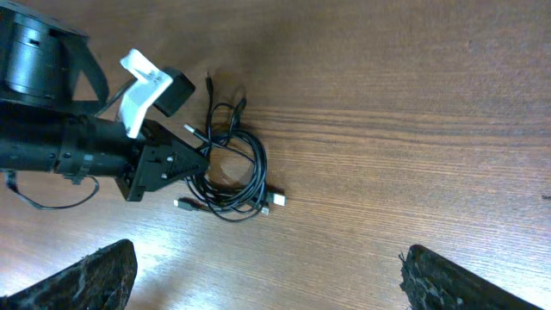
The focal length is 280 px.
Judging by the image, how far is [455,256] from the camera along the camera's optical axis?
0.262 metres

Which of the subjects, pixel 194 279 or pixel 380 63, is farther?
pixel 194 279

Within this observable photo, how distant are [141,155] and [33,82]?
0.092 meters

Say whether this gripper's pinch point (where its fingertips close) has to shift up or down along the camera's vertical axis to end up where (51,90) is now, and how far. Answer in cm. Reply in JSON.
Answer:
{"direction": "up", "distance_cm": 8.2}

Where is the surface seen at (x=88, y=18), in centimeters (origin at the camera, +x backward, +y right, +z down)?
(-47.3, -31.6, -23.2)

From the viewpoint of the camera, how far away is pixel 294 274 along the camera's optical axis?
1.057 ft

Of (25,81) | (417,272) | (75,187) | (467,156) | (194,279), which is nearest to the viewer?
(417,272)

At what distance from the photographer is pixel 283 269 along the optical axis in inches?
12.87

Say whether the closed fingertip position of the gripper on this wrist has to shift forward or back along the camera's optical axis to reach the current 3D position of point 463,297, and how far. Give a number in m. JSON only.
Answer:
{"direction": "back", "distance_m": 0.028}

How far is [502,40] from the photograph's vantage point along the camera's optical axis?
252 millimetres

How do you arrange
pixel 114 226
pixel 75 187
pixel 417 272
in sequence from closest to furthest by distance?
1. pixel 417 272
2. pixel 114 226
3. pixel 75 187

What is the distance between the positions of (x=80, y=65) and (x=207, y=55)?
0.183m

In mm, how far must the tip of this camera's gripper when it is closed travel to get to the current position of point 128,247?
47

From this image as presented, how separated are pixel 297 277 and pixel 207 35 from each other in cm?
32.8

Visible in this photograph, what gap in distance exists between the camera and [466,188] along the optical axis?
0.852 ft

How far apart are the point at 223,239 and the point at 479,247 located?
0.904 feet

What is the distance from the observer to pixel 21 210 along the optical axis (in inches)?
21.03

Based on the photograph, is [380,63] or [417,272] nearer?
[417,272]

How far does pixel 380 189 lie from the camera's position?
28.8 centimetres

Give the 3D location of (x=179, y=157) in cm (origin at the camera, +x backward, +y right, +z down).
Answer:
(-31.4, -10.5, 0.3)

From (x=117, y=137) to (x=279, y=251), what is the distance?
213mm

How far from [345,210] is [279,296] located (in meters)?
0.131

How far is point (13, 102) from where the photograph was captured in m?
0.197

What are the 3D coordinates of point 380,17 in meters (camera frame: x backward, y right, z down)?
(-0.293, 0.113, -0.144)

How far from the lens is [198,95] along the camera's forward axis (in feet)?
1.243

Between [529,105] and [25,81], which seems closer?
[25,81]

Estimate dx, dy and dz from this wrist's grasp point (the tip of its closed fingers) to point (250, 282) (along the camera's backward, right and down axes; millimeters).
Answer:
(-248, -27, 124)
